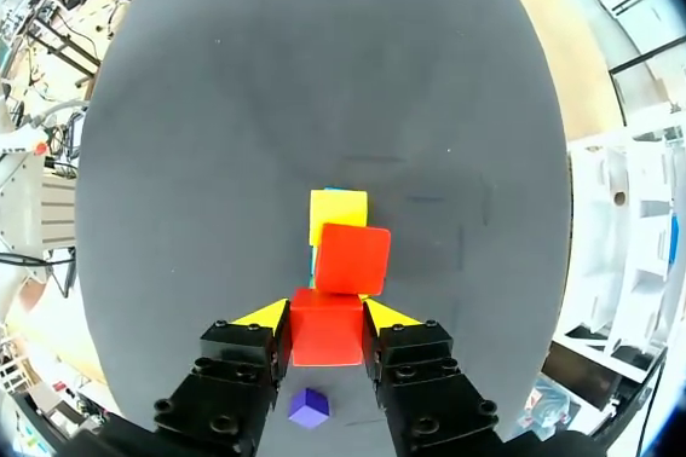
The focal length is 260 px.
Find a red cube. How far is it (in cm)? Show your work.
Pixel: (353, 254)
Edge pixels: (317, 257), (386, 263)
Size in pixels = √((386 − 317)² + (263 − 257)²) = 69 px
Actual size ≈ 2.9 cm
Depth = focal length × actual size / size in pixels = 260 × 2.9 / 69 = 10.9 cm
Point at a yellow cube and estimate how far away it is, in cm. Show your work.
Pixel: (332, 206)
Edge pixels: (310, 218), (365, 218)
Size in pixels = 365 − 310 = 55 px
Actual size ≈ 3.0 cm
Depth = focal length × actual size / size in pixels = 260 × 3.0 / 55 = 14.2 cm
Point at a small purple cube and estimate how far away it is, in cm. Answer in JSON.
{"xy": [310, 409], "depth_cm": 19.0}
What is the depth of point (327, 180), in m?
0.22
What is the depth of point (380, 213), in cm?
22.6
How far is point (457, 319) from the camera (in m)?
0.23
